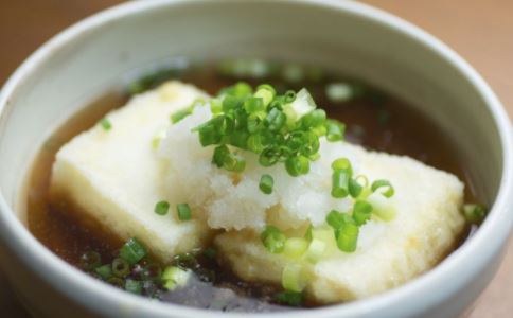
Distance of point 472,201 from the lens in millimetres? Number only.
288

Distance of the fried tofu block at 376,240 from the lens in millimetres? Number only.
264

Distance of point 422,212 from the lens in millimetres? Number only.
271

